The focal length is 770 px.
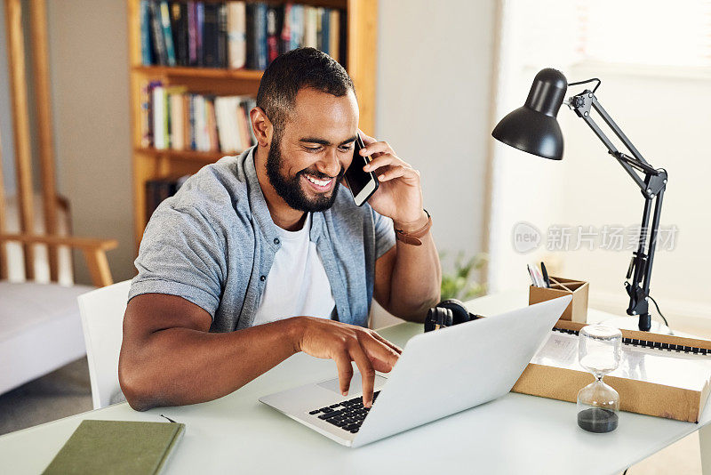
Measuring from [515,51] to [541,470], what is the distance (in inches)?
91.0

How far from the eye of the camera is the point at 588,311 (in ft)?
5.71

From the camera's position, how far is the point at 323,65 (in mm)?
1482

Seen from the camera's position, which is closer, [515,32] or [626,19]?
[515,32]

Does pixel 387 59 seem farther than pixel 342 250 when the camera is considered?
Yes

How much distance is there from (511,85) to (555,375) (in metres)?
2.01

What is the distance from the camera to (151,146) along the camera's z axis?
333cm

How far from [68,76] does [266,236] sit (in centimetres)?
262

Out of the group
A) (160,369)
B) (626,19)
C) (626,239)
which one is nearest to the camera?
(160,369)

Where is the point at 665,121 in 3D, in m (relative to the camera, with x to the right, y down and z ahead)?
(1.53, -0.57, 3.78)

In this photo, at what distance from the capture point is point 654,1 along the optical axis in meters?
3.72

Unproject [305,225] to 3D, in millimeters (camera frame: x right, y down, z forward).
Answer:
(-107, -26, 1633)

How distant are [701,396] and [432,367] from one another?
0.48 metres

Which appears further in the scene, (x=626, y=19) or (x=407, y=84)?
(x=626, y=19)

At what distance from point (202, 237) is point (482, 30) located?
6.42ft

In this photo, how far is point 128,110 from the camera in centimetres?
365

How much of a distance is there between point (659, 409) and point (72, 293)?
2277mm

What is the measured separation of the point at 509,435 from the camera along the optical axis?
1.13 meters

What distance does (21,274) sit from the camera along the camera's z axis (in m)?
4.25

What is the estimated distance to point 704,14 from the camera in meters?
3.64

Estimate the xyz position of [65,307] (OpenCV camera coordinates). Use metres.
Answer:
(-1.05, 0.25, 2.78)

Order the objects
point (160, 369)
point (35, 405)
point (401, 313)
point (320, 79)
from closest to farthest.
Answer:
point (160, 369) < point (320, 79) < point (401, 313) < point (35, 405)

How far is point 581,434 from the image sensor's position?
1134mm
